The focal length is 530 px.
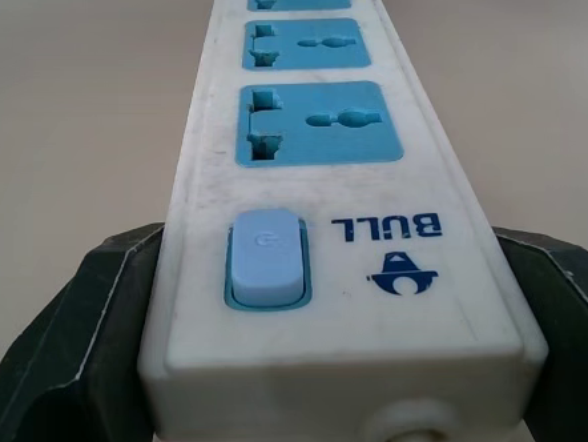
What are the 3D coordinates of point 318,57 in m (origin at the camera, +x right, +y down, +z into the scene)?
(0.006, -0.041, 0.130)

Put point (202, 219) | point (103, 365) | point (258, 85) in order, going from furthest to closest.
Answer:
point (258, 85) → point (202, 219) → point (103, 365)

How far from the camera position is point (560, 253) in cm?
7.3

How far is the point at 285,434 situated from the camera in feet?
0.246

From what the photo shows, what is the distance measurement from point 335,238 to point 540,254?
29mm

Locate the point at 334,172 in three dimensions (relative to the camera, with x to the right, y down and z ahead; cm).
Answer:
(0.7, -0.9, 9.4)

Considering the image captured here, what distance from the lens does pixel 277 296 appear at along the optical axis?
0.072 m

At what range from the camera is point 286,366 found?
0.066 metres

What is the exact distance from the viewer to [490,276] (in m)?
0.075

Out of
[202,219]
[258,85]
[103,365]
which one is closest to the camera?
[103,365]

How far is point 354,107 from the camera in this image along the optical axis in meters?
0.111

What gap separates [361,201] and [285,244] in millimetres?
18

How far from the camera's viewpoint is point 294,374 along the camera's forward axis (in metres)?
0.067

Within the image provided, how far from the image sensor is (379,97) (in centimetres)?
11.4

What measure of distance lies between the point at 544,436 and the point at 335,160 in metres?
0.054

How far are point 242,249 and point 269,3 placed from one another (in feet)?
0.371

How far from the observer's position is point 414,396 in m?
0.071

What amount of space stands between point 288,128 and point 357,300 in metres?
0.045

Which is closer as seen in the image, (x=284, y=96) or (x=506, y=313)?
(x=506, y=313)

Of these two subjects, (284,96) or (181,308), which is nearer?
(181,308)

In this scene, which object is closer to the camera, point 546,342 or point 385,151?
point 546,342

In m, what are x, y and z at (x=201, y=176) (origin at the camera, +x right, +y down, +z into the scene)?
(-0.017, -0.008, 0.095)
